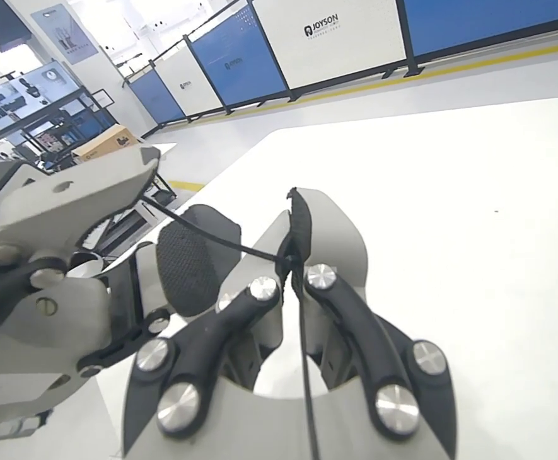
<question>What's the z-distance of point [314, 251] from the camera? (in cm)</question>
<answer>9.5 cm.</answer>
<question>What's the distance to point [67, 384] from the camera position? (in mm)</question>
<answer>134 mm.</answer>
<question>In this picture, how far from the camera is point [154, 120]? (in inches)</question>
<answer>167.1 in.</answer>
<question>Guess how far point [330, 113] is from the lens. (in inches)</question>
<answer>83.1 in.</answer>
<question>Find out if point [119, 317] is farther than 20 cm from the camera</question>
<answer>No.</answer>
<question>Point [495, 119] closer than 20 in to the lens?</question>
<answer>Yes.</answer>
